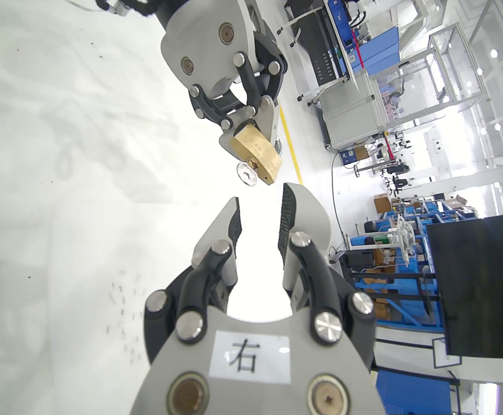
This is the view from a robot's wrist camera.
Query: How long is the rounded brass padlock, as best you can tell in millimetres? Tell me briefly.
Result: around 44 millimetres
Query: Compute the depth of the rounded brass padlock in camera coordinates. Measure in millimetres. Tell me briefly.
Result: Looks like 143 millimetres.
